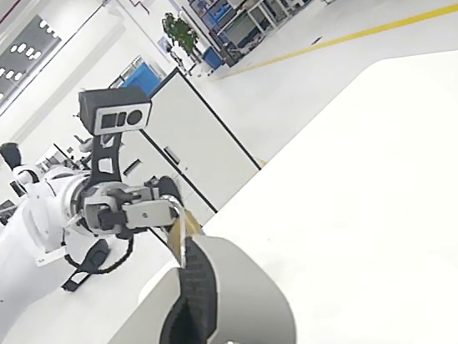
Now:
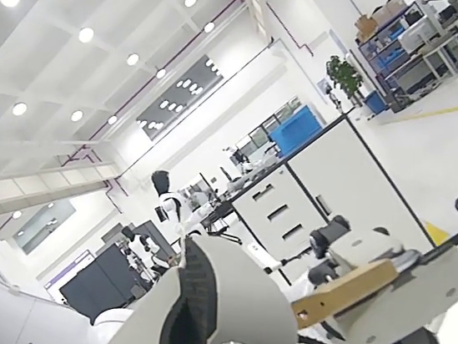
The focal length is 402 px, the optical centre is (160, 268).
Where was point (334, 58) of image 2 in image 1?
[168, 16]
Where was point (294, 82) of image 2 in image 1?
[134, 41]
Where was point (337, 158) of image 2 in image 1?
[176, 109]
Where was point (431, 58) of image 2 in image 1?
[254, 13]
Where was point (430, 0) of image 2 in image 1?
out of view
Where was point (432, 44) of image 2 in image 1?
out of view
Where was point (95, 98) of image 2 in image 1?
out of view
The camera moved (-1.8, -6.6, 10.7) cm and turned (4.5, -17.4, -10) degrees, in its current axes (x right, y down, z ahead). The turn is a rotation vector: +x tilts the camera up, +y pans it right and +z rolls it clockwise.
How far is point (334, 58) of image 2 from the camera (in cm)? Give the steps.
Match in image 1: (168, 16)
Lens distortion: too large to triangulate
Depth by eye ≈ 552.4 cm
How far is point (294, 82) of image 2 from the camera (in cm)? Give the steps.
Match in image 1: (134, 41)
Lens distortion: small
With the camera's turn undone = (134, 41) rotated by (-4.5, 17.4, 10) degrees = (294, 82)
Parallax in x = 294 − 294 = 0 px, too small to triangulate
Depth by eye ≈ 571.5 cm
